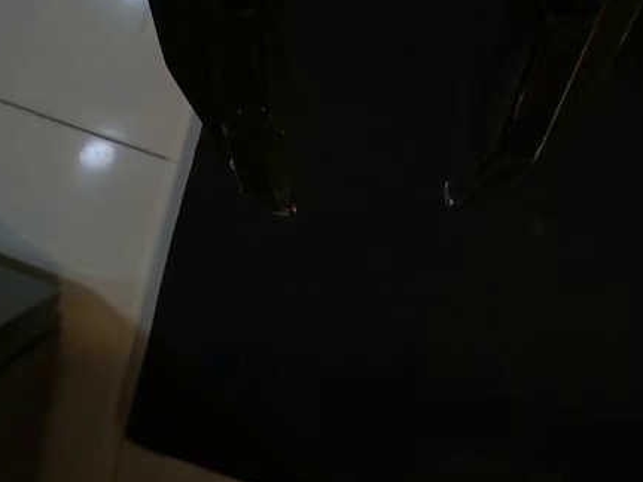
farthest of the point at (250, 67) and the point at (167, 249) = the point at (167, 249)
3D dist the point at (167, 249) to the point at (127, 411) = 24.1 centimetres
viewer distance to the point at (127, 411) = 76.4 centimetres
range to the point at (581, 72) = 7.1 centimetres
line length the point at (61, 289) to the point at (33, 247) = 5.8 centimetres
